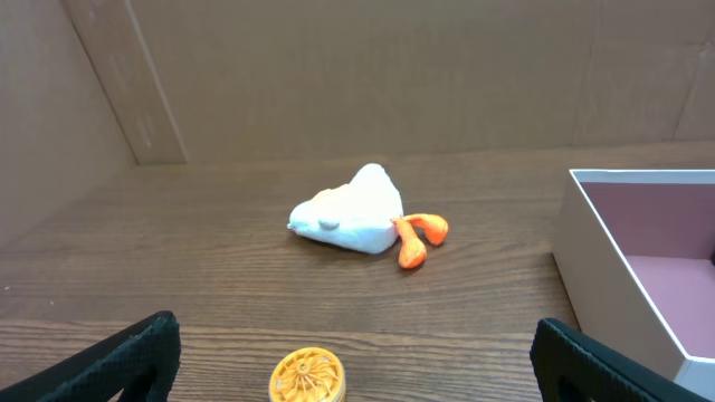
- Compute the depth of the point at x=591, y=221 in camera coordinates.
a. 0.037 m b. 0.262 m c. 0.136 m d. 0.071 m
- b. 0.262 m
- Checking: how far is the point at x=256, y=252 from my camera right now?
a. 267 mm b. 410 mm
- b. 410 mm
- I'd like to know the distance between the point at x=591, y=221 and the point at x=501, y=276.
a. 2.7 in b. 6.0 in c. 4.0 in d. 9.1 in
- c. 4.0 in
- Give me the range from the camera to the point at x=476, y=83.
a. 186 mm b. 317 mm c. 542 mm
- c. 542 mm
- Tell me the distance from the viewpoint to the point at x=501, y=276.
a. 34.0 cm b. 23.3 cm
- a. 34.0 cm
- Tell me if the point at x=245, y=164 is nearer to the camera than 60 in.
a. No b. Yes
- b. Yes
